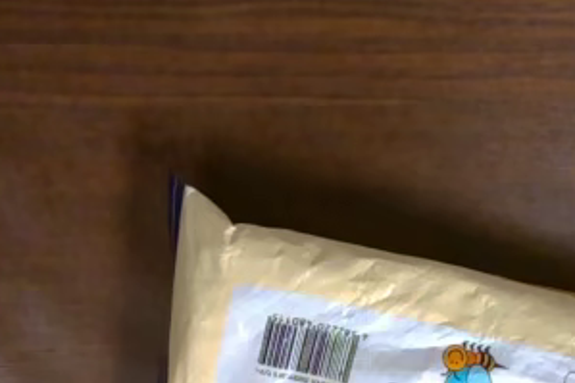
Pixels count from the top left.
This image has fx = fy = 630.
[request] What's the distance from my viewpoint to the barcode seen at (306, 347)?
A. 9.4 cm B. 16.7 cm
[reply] B. 16.7 cm
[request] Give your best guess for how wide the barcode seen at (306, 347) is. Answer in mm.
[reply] 13 mm
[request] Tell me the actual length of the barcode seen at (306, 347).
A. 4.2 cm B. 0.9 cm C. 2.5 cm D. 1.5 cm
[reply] C. 2.5 cm
